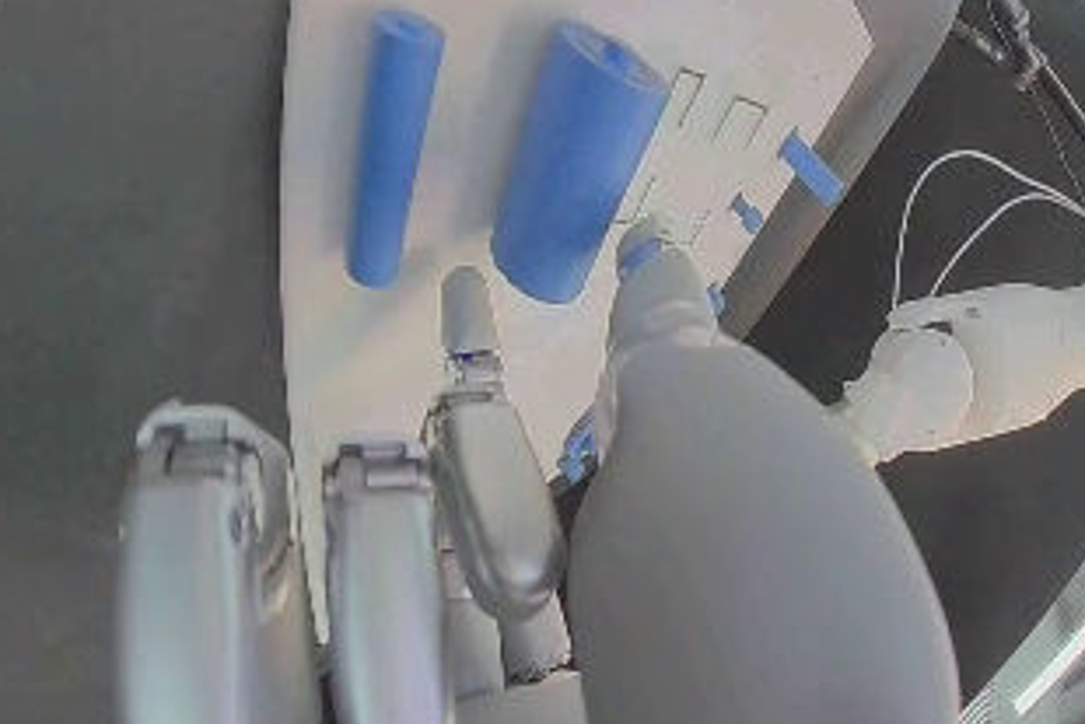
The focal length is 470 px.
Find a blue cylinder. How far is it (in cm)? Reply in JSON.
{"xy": [404, 54], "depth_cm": 7.3}
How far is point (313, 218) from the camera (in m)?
0.095
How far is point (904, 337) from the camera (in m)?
0.359
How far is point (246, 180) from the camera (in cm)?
8.2
